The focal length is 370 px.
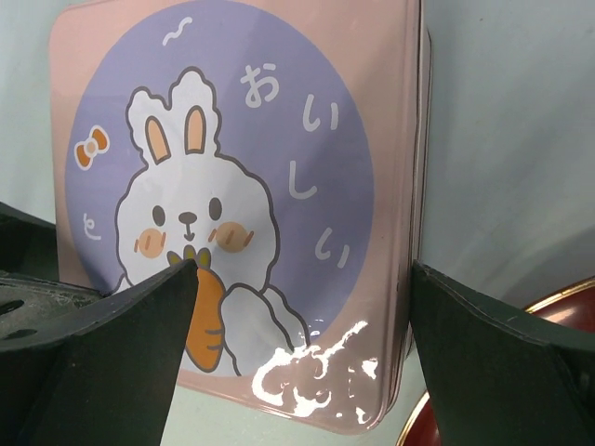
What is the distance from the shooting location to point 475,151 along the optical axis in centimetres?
16.2

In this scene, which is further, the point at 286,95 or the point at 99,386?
the point at 286,95

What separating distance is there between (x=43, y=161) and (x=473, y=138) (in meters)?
0.33

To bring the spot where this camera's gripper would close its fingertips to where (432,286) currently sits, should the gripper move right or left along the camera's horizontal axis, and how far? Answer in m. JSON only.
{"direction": "right", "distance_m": 0.043}

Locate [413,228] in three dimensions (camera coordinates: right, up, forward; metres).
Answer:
(0.041, -0.001, 0.133)

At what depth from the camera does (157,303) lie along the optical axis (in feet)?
0.36

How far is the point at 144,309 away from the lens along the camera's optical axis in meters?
0.10

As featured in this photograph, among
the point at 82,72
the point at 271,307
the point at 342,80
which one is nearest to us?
the point at 342,80

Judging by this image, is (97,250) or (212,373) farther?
(97,250)

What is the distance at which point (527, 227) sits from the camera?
157 millimetres

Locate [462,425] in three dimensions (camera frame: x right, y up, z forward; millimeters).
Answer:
(42, -53, 95)

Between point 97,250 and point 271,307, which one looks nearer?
point 271,307

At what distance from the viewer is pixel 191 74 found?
0.477 ft

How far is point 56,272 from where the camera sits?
22.3 cm

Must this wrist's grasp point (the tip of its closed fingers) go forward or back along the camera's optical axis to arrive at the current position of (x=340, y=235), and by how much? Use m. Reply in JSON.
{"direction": "back", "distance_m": 0.022}

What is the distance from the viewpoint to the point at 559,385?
5.9cm

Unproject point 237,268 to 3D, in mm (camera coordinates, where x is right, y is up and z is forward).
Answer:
(-26, -17, 146)

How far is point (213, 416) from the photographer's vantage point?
25.3cm

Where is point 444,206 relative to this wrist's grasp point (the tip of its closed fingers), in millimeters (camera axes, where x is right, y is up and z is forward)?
(69, 26, 21)

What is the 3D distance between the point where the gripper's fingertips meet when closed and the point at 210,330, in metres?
0.05

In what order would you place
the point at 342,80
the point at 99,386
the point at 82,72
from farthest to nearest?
the point at 82,72 → the point at 342,80 → the point at 99,386

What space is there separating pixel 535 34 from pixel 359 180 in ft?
0.34

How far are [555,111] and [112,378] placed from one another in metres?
0.18

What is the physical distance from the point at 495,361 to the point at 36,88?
36.9cm

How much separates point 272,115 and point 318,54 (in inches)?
1.03

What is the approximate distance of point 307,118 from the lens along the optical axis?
0.13m

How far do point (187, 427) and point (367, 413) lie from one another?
0.627 ft
